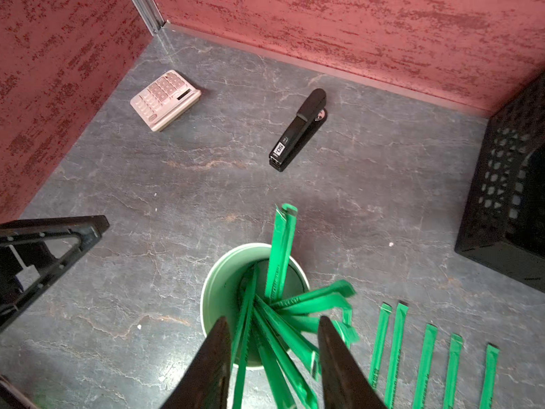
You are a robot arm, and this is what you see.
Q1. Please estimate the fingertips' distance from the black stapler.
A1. About 36.1cm.

